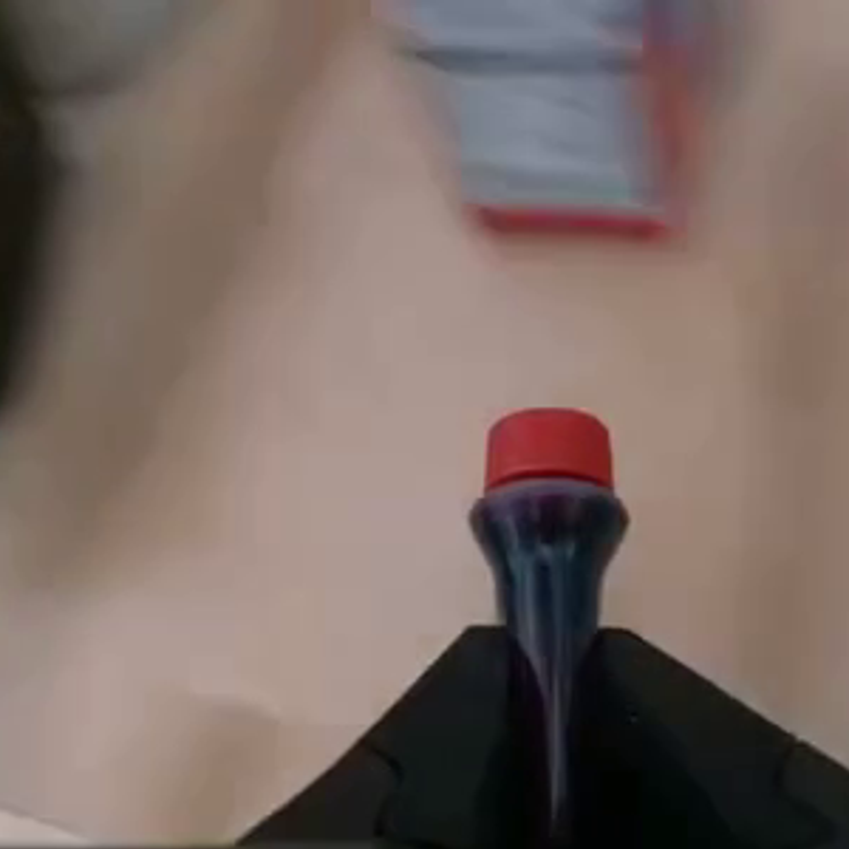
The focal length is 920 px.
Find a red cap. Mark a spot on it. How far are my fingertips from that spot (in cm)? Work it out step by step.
Where the fingertips would meet: pixel (553, 677), depth ≈ 11.0 cm
Red cap: pixel (544, 451), depth ≈ 10.9 cm
Ahead = object depth − fingertip depth = 10.9 − 11.0 = -0.1 cm
Right of the fingertips ≈ -0.1 cm
Down from the fingertips ≈ -2.7 cm
Distance = √(ahead² + right² + down²) = √((-0.1)² + (-0.1)² + (-2.7)²) = 2.7 cm
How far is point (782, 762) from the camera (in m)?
0.071
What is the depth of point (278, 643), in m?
0.157
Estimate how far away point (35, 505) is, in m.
0.188
